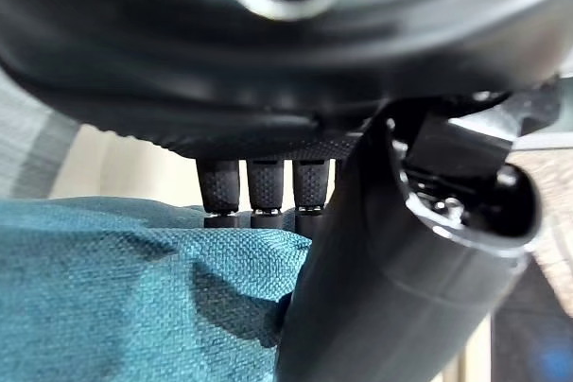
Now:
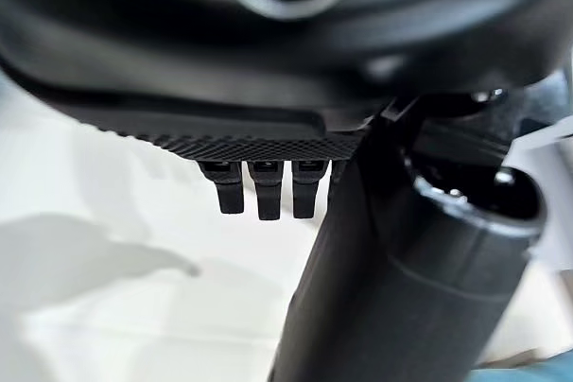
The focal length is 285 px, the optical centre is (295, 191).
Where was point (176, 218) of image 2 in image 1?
hidden
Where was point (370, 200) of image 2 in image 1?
on the gripper
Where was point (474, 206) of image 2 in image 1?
on the gripper
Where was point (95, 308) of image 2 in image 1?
hidden
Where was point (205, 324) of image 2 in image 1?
hidden
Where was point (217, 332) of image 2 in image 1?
hidden
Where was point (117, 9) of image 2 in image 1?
on the gripper
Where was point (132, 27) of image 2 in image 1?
on the gripper
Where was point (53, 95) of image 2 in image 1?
on the gripper
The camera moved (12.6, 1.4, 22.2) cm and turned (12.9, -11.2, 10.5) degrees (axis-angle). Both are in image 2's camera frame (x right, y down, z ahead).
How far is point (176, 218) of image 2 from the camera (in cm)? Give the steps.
Match in image 1: hidden, so can't triangulate
Depth by eye ≈ 25.8 cm
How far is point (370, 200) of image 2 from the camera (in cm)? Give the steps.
Match in image 1: it moves with the camera, so can't triangulate
Depth by eye ≈ 6.6 cm
